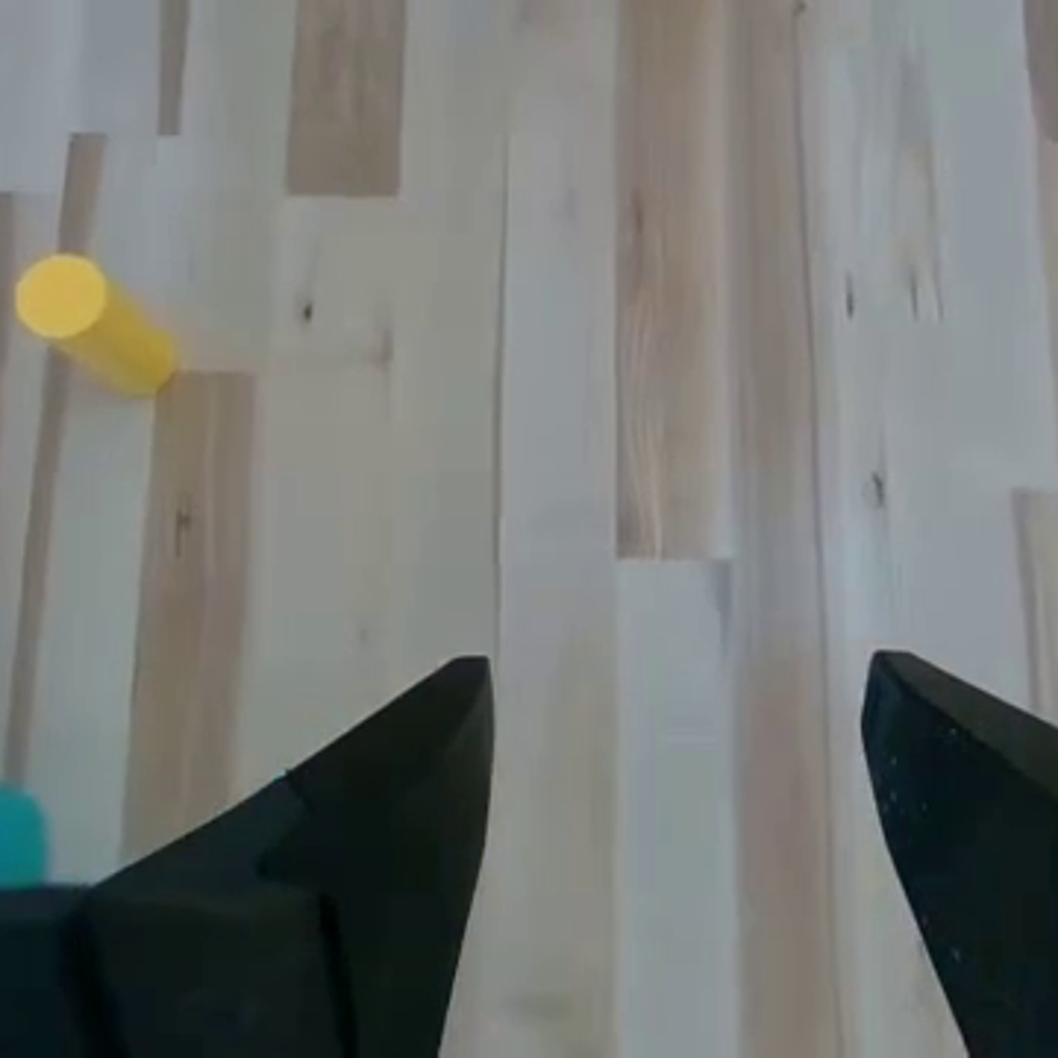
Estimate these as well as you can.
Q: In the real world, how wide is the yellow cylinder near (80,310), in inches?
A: 1.1 inches
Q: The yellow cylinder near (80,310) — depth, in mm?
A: 308 millimetres
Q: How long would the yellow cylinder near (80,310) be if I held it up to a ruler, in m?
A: 0.062 metres
